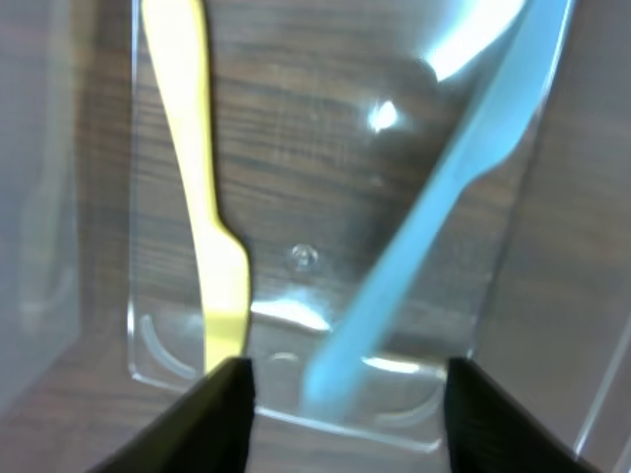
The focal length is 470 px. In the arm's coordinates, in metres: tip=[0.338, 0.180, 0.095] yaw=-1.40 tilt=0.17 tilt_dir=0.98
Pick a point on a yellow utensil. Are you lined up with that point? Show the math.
Yellow utensil: pixel (174, 6)
Where the gripper would land: (372, 223)
Gap right in the picture: about -0.074 m
Gap up in the picture: about 0.082 m
Picture right, in the arm's axes = (cos(yaw), sin(yaw)) = (cos(-1.40), sin(-1.40)) = (0.170, -0.985)
Picture up, in the arm's axes = (-sin(yaw), cos(yaw)) = (0.985, 0.170)
Move = gap right * picture right + gap up * picture up = -0.074 * (0.170, -0.985) + 0.082 * (0.985, 0.170) = (0.068, 0.087) m
Target = tip + move = (0.338, 0.180) + (0.068, 0.087) = (0.406, 0.267) m
Distance to move = sqrt(0.068^2 + 0.087^2) = 0.110 m
Lined up (within 0.02 m)? 0.110 >= 0.02, so no
